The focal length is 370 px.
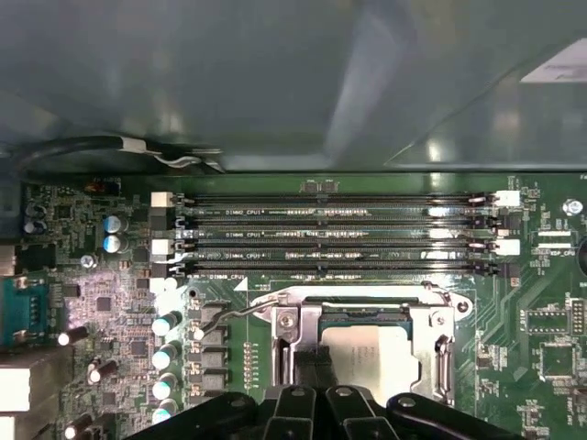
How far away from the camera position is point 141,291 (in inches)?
6.76

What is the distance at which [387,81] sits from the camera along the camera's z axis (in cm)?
7.2

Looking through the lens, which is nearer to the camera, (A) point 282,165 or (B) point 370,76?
(B) point 370,76

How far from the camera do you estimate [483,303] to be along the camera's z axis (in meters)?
0.169

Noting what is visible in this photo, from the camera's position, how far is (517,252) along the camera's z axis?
5.97 inches

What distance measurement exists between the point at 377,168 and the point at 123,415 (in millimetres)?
167

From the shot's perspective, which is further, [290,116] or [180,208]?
[180,208]

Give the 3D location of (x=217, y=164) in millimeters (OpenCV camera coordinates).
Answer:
(-34, -27, 166)

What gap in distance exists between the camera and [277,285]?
170mm

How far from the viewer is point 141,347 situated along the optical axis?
0.171 m

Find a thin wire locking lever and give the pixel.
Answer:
(220, 315)

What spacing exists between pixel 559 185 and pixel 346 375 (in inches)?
5.24

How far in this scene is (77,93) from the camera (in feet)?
0.274

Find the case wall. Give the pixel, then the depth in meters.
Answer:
(275, 73), 0.072 meters

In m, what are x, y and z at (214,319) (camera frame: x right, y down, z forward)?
(-0.036, 0.044, 0.167)

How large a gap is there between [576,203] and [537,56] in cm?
14.5

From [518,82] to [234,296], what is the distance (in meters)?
0.138

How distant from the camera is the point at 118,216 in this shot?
16.7cm

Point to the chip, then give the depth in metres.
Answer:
[369,357], 0.163 metres

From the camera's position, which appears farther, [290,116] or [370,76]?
[290,116]
